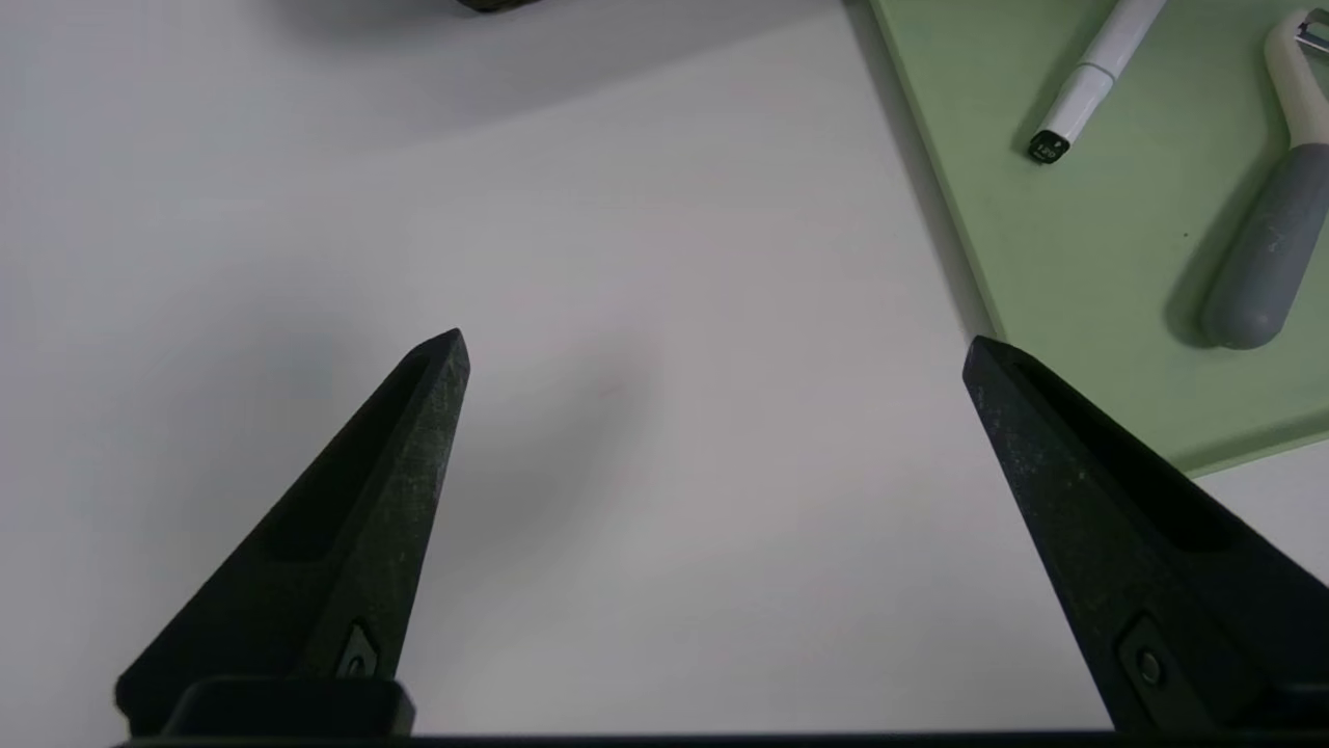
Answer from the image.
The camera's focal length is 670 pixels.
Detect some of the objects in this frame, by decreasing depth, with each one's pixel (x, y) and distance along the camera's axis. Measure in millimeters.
- green tray: [1099, 263], 261 mm
- black object: [1047, 147], 260 mm
- white marker pen: [1104, 61], 258 mm
- gray handled peeler: [1252, 295], 237 mm
- black object: [1190, 628], 69 mm

